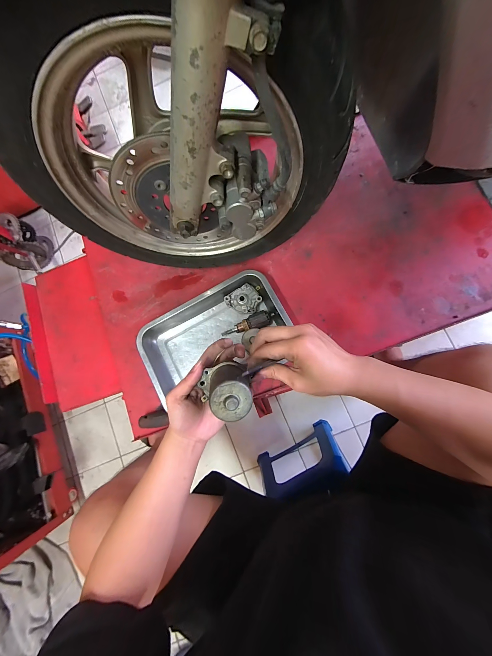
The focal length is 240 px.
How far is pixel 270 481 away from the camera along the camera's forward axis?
25.63 inches

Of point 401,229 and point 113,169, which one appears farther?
point 401,229

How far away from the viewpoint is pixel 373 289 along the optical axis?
52.0 centimetres

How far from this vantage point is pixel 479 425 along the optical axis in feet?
0.799

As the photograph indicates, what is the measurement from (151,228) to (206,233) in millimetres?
87

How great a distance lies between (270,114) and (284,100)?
0.060m

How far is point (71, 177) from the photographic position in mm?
328

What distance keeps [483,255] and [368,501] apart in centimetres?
52.6

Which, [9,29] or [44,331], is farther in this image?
[44,331]

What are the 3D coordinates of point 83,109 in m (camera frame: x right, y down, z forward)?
(-0.668, -0.899, 0.993)

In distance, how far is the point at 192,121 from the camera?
0.659 feet

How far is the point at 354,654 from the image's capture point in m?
0.160

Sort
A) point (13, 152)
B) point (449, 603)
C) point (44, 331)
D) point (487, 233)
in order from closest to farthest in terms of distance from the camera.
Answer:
point (449, 603)
point (13, 152)
point (487, 233)
point (44, 331)

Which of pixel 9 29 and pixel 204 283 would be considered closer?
pixel 9 29

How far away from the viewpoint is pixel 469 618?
0.165 metres

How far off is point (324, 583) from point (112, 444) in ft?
2.957

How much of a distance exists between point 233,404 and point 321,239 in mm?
444

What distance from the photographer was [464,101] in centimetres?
15.1

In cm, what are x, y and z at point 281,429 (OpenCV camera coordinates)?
(11.9, 34.3, 81.2)

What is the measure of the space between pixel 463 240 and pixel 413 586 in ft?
1.944

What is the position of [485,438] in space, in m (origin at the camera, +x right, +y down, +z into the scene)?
(0.241, 0.111, 0.242)

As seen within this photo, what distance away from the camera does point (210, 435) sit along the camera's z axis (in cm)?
34.8

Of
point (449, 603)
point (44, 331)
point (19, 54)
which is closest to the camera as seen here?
point (449, 603)
